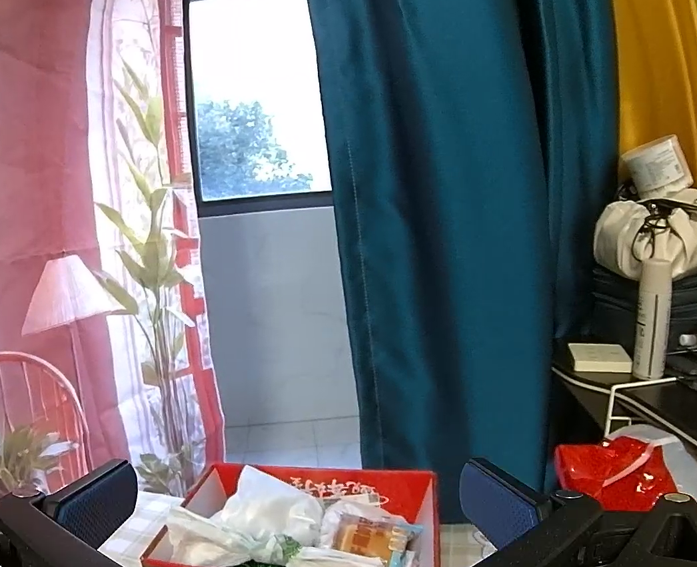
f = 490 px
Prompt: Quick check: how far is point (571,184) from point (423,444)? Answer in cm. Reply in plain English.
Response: 46.3 cm

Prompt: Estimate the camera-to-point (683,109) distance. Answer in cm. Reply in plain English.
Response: Roughly 77.3 cm.

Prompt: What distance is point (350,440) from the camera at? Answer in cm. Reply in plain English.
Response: Its depth is about 208.0 cm.

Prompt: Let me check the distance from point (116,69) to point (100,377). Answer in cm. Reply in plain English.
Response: Approximately 65.7 cm.

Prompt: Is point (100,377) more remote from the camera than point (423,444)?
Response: Yep

